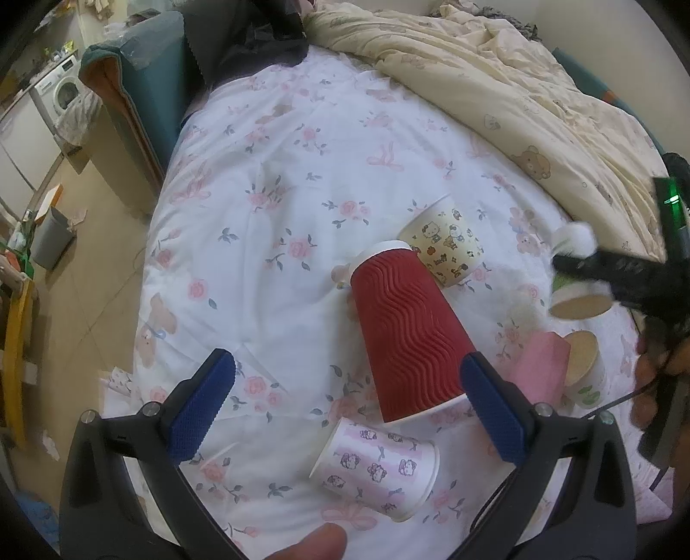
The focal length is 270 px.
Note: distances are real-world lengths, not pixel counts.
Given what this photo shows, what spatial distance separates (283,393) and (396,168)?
0.288 meters

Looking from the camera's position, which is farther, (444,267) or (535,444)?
(444,267)

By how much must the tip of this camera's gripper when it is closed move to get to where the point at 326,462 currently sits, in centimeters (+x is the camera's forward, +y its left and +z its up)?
(0.3, 1.2, -7.9)

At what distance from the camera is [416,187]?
308mm

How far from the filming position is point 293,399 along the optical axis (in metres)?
0.195

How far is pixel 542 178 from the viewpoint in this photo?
0.315 metres

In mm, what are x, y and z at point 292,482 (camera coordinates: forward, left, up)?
(162, 43, -165)

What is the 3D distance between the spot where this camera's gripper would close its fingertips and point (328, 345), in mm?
91

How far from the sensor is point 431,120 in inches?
14.88

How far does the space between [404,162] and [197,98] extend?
34.5 cm

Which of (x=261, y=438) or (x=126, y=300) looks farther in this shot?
(x=126, y=300)

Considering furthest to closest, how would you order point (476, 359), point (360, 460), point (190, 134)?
point (190, 134), point (360, 460), point (476, 359)

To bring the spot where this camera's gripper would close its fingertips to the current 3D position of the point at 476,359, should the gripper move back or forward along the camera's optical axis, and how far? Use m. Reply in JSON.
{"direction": "back", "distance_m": 0.033}

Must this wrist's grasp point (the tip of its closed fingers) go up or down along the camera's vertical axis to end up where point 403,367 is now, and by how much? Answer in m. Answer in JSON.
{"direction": "down", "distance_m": 0.022}

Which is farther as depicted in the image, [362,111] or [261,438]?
[362,111]

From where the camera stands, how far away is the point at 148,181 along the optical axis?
1.026 feet

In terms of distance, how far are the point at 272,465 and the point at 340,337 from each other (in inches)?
4.93

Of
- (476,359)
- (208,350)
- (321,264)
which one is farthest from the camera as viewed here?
(321,264)

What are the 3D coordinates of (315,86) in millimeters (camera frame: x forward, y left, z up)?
(378, 55, 333)

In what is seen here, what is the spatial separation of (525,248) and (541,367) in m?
0.176

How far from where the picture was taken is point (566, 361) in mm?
175

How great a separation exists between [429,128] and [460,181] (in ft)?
0.382

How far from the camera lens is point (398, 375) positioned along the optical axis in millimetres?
156

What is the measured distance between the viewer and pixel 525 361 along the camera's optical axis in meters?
0.192

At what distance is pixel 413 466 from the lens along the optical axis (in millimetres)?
131

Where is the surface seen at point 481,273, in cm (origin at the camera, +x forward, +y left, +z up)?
(26.9, -14.9, 0.3)

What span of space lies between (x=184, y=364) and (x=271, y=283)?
10.8 centimetres
